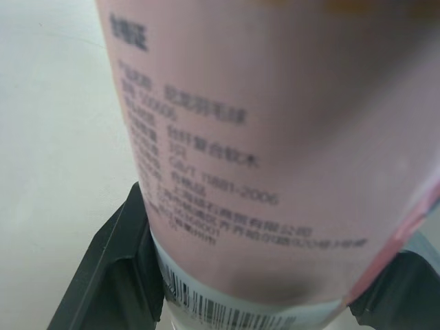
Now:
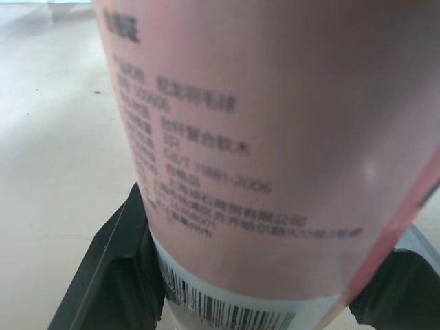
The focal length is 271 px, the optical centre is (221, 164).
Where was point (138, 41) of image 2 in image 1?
moved
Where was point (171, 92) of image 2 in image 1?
moved
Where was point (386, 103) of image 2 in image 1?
out of view
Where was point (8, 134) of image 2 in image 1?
out of view
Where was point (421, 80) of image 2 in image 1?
out of view
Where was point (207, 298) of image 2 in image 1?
on the gripper
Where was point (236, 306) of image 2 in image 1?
moved
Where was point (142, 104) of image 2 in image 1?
moved
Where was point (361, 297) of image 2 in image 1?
on the gripper
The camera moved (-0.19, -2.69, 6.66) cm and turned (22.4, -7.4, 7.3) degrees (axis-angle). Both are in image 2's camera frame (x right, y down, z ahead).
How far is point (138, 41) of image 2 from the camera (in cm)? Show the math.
Match in image 1: it moved, so can't triangulate
Estimated depth: about 4.4 cm
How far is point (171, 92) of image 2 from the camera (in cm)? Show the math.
Match in image 1: it moved, so can't triangulate
Estimated depth: about 4.5 cm
